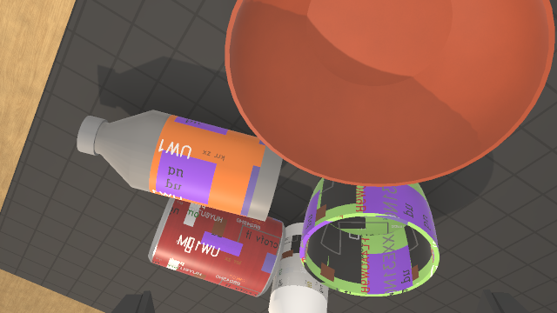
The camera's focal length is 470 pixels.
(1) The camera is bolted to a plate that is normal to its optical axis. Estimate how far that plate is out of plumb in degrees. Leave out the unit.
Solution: 47
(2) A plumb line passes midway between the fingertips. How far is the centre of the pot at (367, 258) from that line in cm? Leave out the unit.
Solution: 21.2
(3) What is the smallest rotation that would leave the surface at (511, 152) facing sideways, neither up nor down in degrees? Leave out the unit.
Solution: 90
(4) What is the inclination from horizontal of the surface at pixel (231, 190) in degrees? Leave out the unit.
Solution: 20
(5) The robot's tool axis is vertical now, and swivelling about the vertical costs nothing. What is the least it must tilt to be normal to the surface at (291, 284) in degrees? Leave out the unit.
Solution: 89
